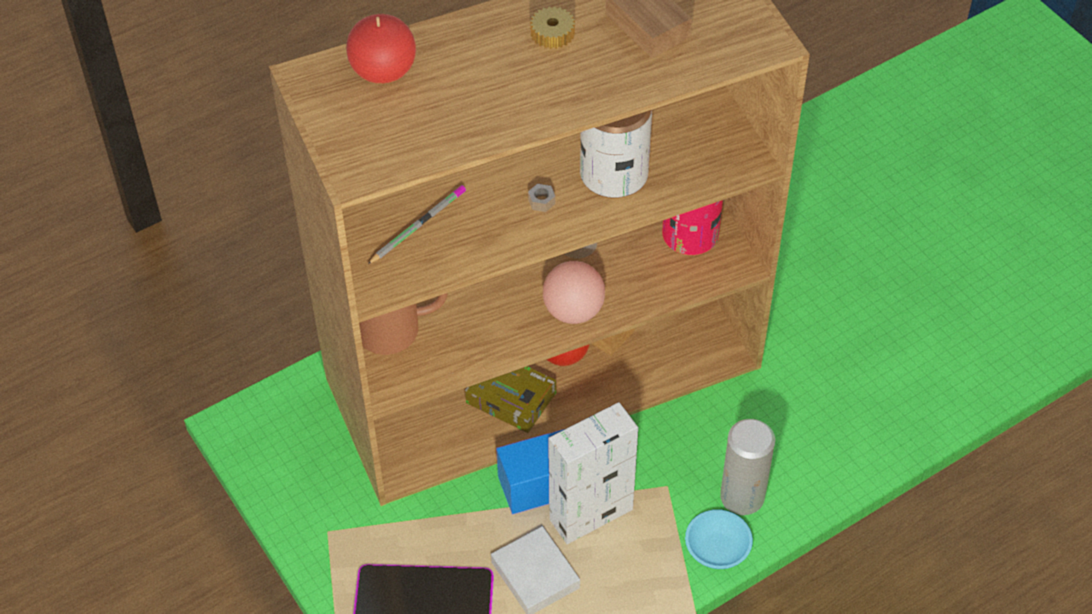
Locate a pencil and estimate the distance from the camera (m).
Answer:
[418, 223], 1.920 m

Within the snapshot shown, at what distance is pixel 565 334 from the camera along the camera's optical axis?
2.065 meters

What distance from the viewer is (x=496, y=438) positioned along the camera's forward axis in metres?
2.197

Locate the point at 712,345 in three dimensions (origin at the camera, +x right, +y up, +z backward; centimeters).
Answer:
(21.0, -4.9, -227.8)

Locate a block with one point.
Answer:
(525, 472)

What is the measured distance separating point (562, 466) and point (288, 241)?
5.512 feet

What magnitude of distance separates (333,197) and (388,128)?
100 millimetres

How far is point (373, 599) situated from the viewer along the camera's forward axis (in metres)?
2.063

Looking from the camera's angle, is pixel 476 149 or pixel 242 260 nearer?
pixel 476 149

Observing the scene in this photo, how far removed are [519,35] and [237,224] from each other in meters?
1.841

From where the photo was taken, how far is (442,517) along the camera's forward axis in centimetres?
213.7

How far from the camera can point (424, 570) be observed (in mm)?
2085

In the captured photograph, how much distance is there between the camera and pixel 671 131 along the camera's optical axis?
200.6 cm

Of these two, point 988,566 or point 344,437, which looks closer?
point 344,437

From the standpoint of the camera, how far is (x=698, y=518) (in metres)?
2.109

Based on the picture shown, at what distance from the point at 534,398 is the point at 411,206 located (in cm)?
35.9

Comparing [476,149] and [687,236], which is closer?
[476,149]

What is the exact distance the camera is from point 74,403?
333.0cm

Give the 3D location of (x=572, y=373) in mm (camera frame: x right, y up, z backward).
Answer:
(34, -82, -2254)
